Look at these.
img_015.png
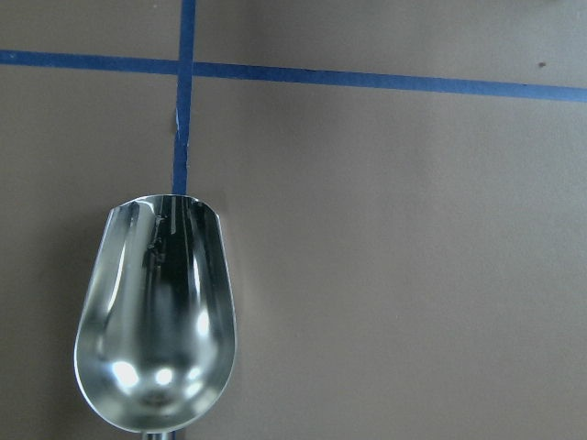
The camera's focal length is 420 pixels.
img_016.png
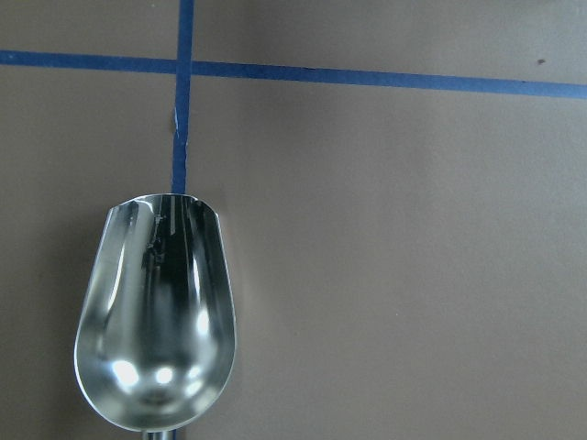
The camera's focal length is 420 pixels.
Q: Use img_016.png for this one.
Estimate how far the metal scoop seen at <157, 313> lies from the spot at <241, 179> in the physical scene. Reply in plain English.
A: In the real scene, the spot at <241, 179> and the metal scoop seen at <157, 313> are separated by 4.2 inches, point to point.
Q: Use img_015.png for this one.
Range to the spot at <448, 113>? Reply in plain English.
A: The spot at <448, 113> sits 12.3 inches from the camera.
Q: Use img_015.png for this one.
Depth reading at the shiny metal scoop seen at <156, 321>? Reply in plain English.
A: The camera is separated from the shiny metal scoop seen at <156, 321> by 10.8 inches.
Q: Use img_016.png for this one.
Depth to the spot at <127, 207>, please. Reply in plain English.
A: The distance between the lens and the spot at <127, 207> is 11.2 inches.
